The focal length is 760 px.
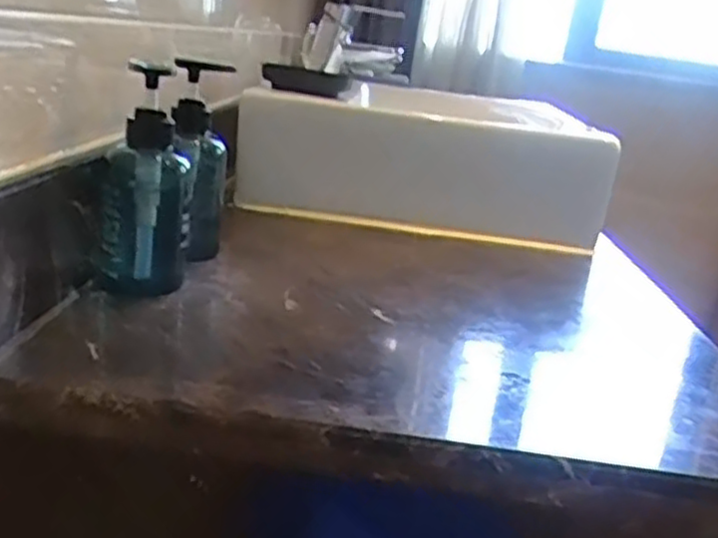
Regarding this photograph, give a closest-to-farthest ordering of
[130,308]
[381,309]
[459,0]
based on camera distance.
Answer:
[130,308] → [381,309] → [459,0]

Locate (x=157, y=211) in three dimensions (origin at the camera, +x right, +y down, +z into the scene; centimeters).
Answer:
(-15.6, -4.4, 58.7)

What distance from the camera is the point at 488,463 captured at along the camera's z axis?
0.422 meters

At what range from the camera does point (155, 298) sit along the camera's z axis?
578 millimetres

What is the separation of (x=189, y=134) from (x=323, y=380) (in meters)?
0.296

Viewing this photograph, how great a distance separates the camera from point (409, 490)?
0.429 metres

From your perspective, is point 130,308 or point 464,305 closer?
point 130,308

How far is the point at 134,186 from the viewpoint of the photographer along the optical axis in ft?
1.888

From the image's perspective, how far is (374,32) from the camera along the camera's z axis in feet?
5.508

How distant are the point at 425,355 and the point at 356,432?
0.131 meters

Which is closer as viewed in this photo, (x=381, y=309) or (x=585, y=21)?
(x=381, y=309)

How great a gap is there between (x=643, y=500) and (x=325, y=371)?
7.97 inches

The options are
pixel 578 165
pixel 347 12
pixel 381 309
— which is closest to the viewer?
pixel 381 309

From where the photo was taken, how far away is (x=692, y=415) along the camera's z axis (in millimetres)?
497

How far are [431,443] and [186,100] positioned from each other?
1.265ft

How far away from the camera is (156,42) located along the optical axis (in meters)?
1.052

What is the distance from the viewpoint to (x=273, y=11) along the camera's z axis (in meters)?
1.564

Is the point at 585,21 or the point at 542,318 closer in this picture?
the point at 542,318

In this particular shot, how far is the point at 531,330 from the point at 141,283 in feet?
1.030

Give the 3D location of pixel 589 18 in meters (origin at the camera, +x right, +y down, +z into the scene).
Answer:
(0.647, -0.703, 2.125)

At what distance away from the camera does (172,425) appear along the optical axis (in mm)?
427

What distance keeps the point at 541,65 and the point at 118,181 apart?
184.5 centimetres

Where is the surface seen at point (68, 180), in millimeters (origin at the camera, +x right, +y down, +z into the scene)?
(-205, -62, 534)
